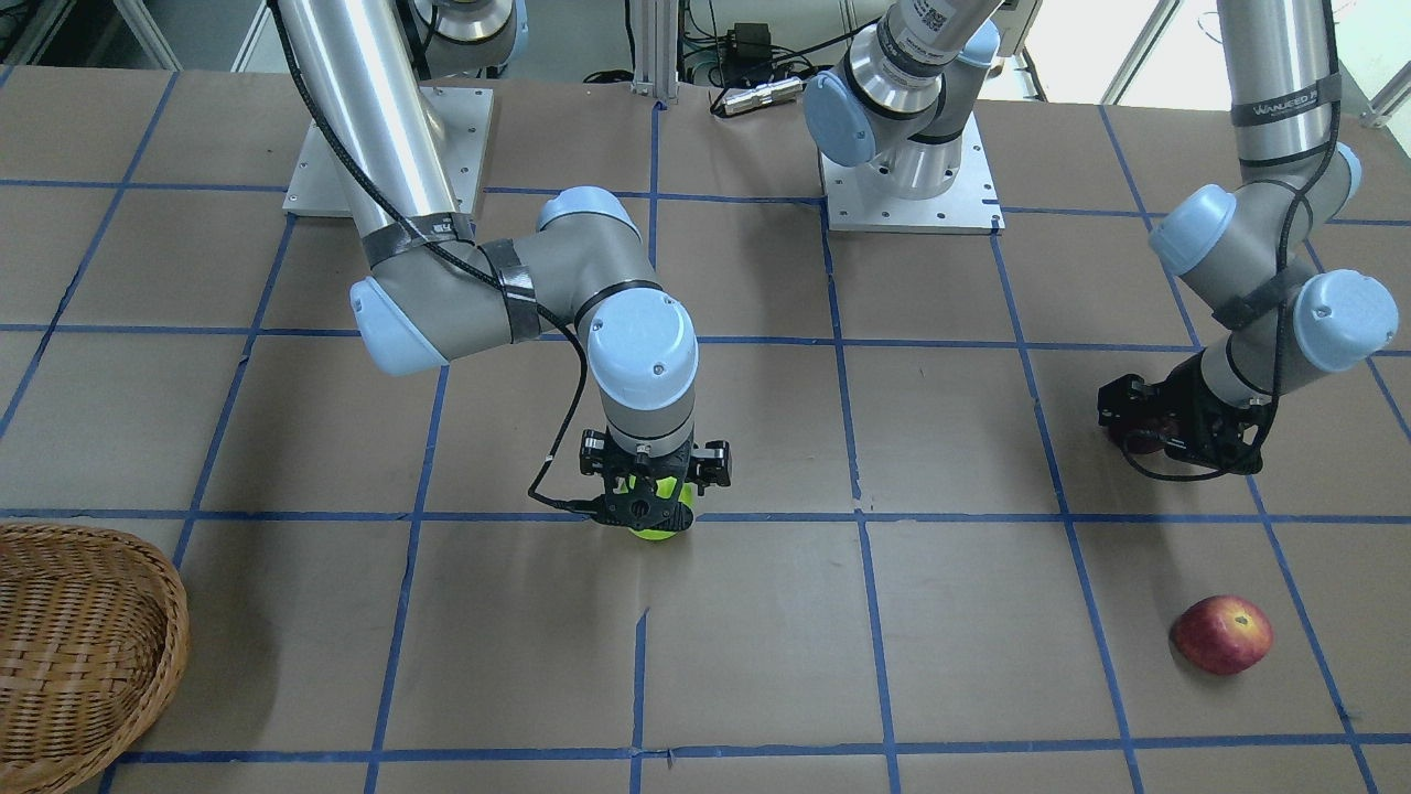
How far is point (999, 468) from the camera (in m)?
0.905
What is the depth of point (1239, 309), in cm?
66.5
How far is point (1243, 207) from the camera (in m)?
0.670
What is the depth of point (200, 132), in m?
1.107
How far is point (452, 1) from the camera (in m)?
0.856
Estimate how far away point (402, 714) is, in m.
0.741
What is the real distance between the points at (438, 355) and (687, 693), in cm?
41.7
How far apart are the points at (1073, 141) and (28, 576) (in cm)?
143.2
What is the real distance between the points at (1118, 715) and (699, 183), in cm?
83.0
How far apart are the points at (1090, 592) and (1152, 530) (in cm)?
11.5
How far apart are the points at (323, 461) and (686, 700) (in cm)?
48.5
